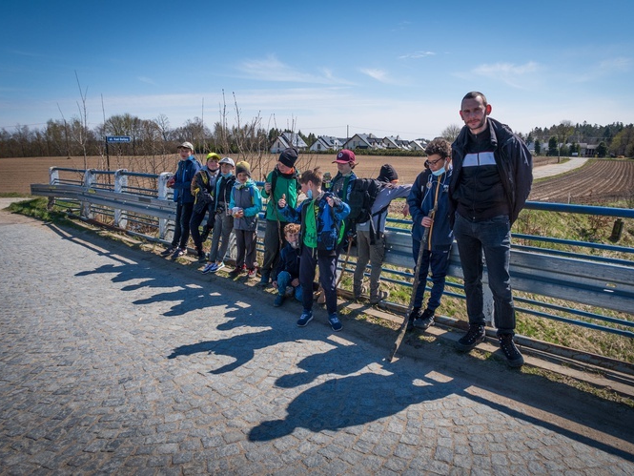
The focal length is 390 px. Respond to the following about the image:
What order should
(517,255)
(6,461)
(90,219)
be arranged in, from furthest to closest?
(90,219)
(517,255)
(6,461)

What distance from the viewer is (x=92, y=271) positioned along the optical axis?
6824mm

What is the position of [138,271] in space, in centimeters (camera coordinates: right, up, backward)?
(-307, -57, -686)

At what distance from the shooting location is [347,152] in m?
5.25

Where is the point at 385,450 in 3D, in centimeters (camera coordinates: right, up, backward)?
(46, -141, -258)

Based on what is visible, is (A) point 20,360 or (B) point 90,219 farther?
(B) point 90,219

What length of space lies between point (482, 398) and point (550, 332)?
6793mm

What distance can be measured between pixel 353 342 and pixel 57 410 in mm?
2618

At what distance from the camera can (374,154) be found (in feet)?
242

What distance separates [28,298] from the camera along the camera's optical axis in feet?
17.9

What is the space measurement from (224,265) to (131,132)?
50.4 feet

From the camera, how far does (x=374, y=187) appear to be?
4931 mm

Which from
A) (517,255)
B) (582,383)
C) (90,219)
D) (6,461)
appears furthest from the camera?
(90,219)

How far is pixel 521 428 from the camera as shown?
2.78 m

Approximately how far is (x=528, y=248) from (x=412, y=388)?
1.93 meters

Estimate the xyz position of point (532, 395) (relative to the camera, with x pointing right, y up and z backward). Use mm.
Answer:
(1780, -1298, -3181)

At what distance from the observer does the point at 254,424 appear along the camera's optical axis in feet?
9.36

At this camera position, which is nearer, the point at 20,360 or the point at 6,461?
the point at 6,461

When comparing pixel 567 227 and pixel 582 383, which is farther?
pixel 567 227

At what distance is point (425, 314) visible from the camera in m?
4.44

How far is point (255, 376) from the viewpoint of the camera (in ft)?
11.5

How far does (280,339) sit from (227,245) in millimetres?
3008

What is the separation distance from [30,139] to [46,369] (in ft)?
230
